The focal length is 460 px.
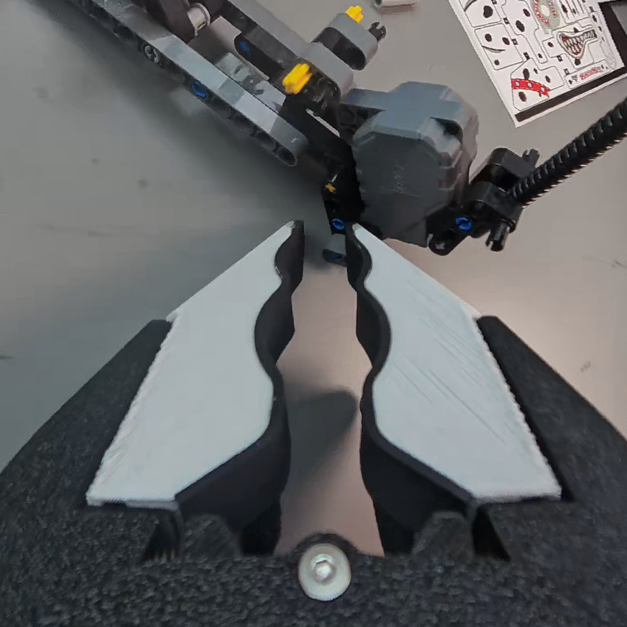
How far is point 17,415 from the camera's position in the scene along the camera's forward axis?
0.12 m

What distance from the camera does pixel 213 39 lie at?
0.15 metres

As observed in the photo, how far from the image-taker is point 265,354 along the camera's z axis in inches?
3.66

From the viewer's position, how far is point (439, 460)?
70 millimetres

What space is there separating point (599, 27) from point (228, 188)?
10.94 inches

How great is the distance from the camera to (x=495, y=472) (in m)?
0.07

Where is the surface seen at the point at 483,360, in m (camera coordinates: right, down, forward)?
(0.032, 0.008, 0.086)

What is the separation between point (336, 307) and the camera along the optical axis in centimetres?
15.8

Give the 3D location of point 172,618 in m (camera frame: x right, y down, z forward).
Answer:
(-0.014, 0.031, 0.052)

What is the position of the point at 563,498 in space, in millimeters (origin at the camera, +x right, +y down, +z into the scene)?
(35, 25, 65)

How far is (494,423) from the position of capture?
0.07 m

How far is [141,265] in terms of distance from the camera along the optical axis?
132 millimetres

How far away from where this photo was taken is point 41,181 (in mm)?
124
